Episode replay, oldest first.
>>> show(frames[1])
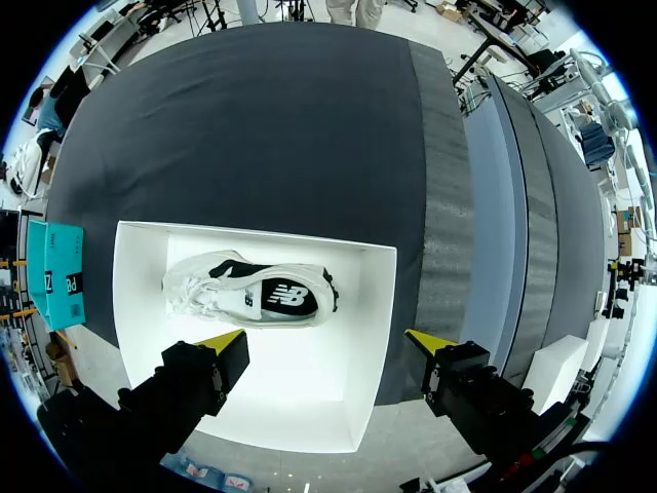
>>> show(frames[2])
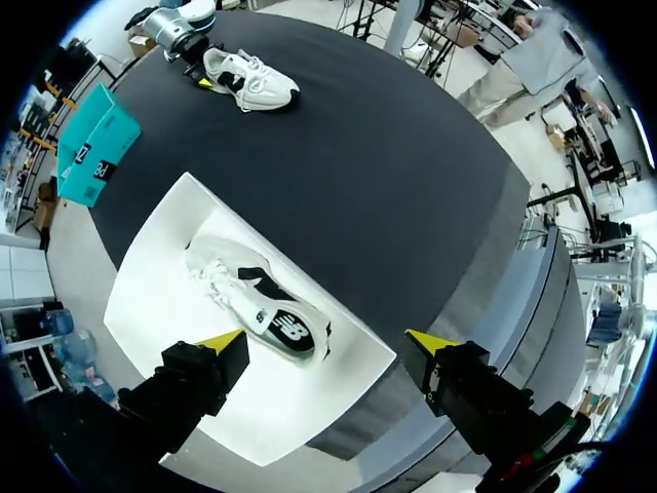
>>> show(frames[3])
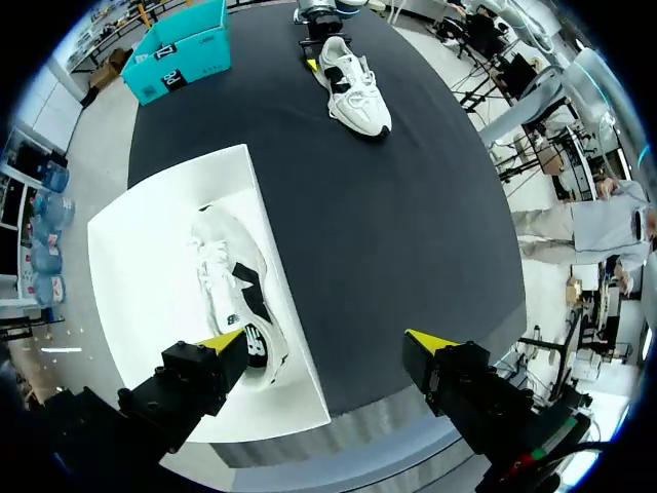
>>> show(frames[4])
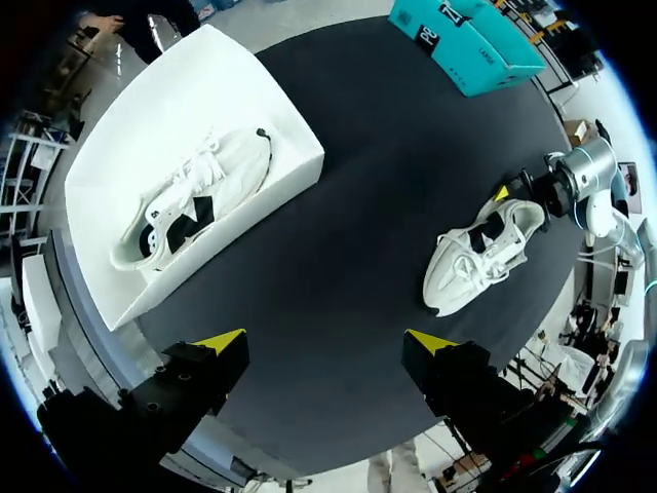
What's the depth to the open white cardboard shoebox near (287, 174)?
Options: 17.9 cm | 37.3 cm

17.9 cm

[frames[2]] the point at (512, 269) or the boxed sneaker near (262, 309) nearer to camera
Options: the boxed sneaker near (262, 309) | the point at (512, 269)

the boxed sneaker near (262, 309)

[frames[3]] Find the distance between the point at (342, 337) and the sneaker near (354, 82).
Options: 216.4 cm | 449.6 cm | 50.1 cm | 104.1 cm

50.1 cm

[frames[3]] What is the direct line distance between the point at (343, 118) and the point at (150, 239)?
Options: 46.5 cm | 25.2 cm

46.5 cm

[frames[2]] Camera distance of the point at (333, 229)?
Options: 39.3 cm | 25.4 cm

39.3 cm

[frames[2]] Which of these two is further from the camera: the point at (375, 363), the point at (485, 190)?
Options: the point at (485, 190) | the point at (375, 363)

the point at (485, 190)

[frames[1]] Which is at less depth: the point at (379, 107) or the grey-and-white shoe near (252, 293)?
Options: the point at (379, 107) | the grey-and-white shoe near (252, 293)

the grey-and-white shoe near (252, 293)

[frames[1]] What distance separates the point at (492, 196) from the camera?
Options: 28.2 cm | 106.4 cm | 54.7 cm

54.7 cm

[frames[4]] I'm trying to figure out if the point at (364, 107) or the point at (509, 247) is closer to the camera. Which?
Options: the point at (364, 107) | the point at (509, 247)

the point at (509, 247)

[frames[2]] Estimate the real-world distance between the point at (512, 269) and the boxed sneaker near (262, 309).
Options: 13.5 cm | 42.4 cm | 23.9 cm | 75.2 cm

75.2 cm

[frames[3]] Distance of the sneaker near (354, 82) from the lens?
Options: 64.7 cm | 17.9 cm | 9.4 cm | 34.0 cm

34.0 cm

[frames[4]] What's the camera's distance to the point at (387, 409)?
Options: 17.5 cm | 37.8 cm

37.8 cm

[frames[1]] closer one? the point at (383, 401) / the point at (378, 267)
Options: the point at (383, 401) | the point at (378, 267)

the point at (378, 267)

